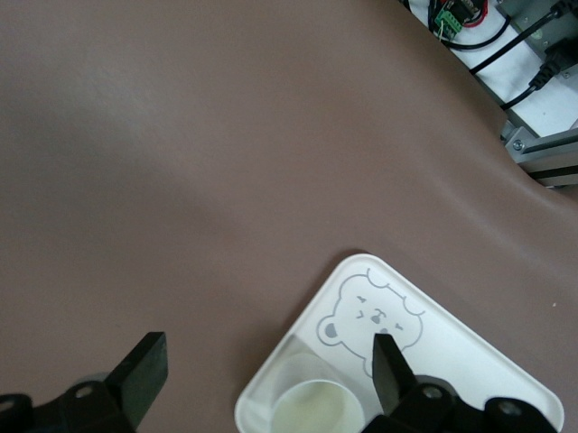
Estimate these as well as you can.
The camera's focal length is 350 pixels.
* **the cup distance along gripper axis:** 17.5cm.
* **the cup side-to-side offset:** Right 3.2cm.
